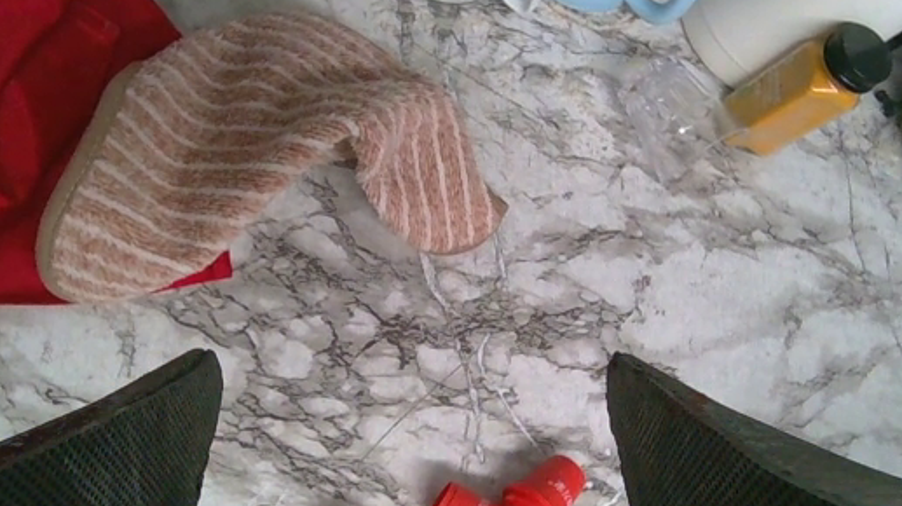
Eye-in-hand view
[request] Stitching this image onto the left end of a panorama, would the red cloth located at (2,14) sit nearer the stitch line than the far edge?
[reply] no
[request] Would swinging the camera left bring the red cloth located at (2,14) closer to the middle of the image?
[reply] yes
